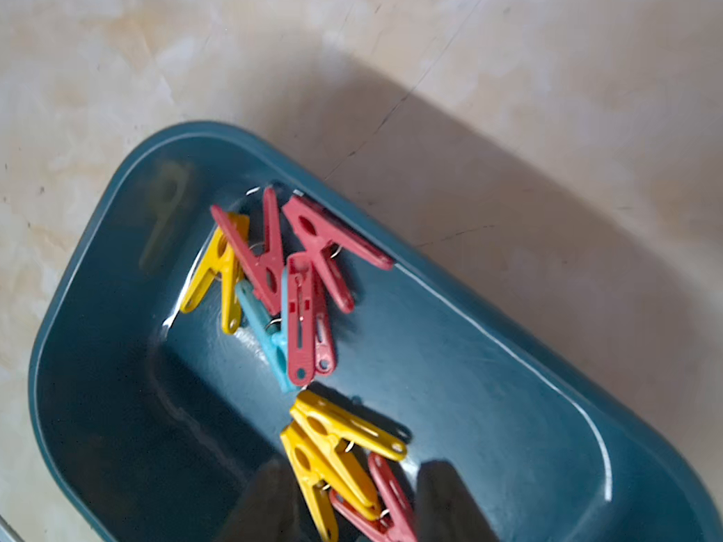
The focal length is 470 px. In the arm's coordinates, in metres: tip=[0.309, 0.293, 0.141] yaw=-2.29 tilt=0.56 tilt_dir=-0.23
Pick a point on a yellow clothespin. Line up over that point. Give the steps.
Yellow clothespin: pixel (216, 263)
Going straight down, the gripper lands at: (425, 362)
Error right in the image ≈ -0.102 m
Error up in the image ≈ 0.040 m
Image right, in the arm's axes = (cos(yaw), sin(yaw)) = (cos(-2.29), sin(-2.29)) = (-0.659, -0.752)
Image up, in the arm's axes = (-sin(yaw), cos(yaw)) = (0.752, -0.659)
Move = error right × image right + error up × image up = -0.102 × (-0.659, -0.752) + 0.040 × (0.752, -0.659) = (0.097, 0.050) m
Goal = tip + move = (0.309, 0.293) + (0.097, 0.050) = (0.406, 0.343) m
Distance to move = √(0.097² + 0.050²) = 0.109 m
Lined up already (within 0.02 m)? 0.109 ≥ 0.02, so no
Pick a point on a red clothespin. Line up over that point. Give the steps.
Red clothespin: pixel (319, 231)
Going straight down, the gripper lands at: (425, 362)
Error right in the image ≈ -0.047 m
Error up in the image ≈ 0.055 m
Image right, in the arm's axes = (cos(yaw), sin(yaw)) = (cos(-2.29), sin(-2.29)) = (-0.659, -0.752)
Image up, in the arm's axes = (-sin(yaw), cos(yaw)) = (0.752, -0.659)
Move = error right × image right + error up × image up = -0.047 × (-0.659, -0.752) + 0.055 × (0.752, -0.659) = (0.072, -0.001) m
Goal = tip + move = (0.309, 0.293) + (0.072, -0.001) = (0.381, 0.292) m
Distance to move = √(0.072² + (-0.001)²) = 0.072 m
Lined up already (within 0.02 m)? 0.072 ≥ 0.02, so no
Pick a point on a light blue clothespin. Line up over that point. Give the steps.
Light blue clothespin: pixel (268, 332)
Going straight down, the gripper lands at: (425, 362)
Error right in the image ≈ -0.074 m
Error up in the image ≈ 0.010 m
Image right, in the arm's axes = (cos(yaw), sin(yaw)) = (cos(-2.29), sin(-2.29)) = (-0.659, -0.752)
Image up, in the arm's axes = (-sin(yaw), cos(yaw)) = (0.752, -0.659)
Move = error right × image right + error up × image up = -0.074 × (-0.659, -0.752) + 0.010 × (0.752, -0.659) = (0.056, 0.049) m
Goal = tip + move = (0.309, 0.293) + (0.056, 0.049) = (0.365, 0.342) m
Distance to move = √(0.056² + 0.049²) = 0.074 m
Lined up already (within 0.02 m)? 0.074 ≥ 0.02, so no
